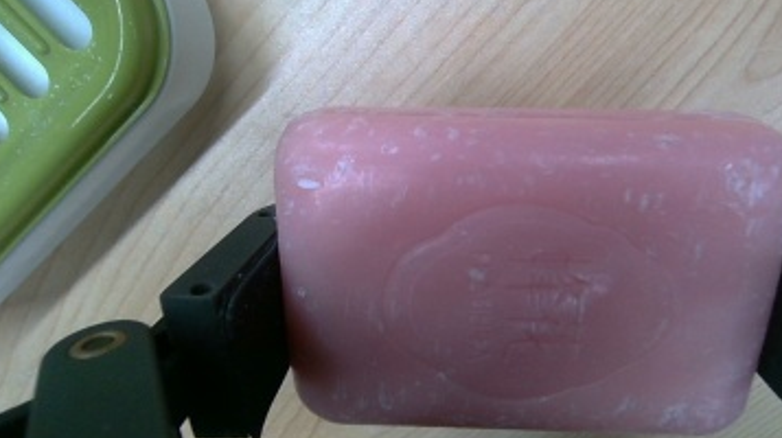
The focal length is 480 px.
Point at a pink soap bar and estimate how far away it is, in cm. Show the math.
Pixel: (533, 252)
Opposite edges: (284, 267), (777, 274)
Size in pixels = √((777 - 284)² + (274 - 267)²) = 493 px
Physical size ≈ 7.2 cm
Distance = focal length × physical size / size in pixels = 480 × 7.2 / 493 = 7.0 cm
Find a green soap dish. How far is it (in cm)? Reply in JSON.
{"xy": [104, 18], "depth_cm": 8.7}
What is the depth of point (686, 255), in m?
0.065
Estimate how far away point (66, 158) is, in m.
0.096
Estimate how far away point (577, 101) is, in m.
0.125
